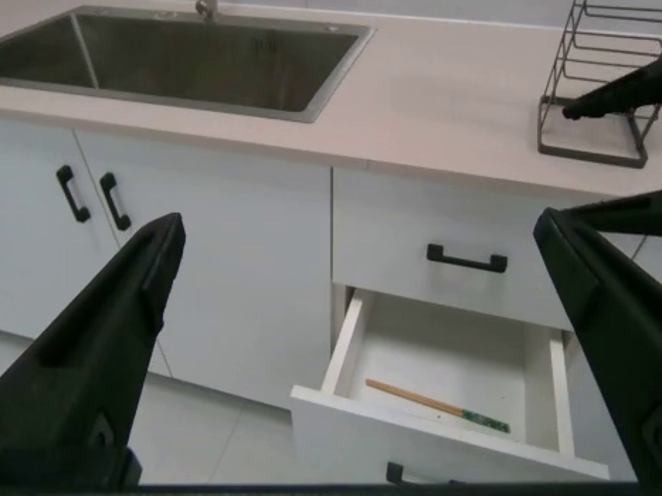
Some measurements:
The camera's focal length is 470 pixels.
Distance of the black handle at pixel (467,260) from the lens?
61.7 centimeters
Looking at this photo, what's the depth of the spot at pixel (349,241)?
64.9 centimeters
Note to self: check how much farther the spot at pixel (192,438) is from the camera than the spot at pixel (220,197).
37.9 centimeters
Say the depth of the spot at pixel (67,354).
8.4 centimeters
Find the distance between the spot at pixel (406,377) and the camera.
78.4 centimeters
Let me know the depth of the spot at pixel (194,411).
108.1 centimeters
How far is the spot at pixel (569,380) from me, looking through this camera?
71.3 centimeters
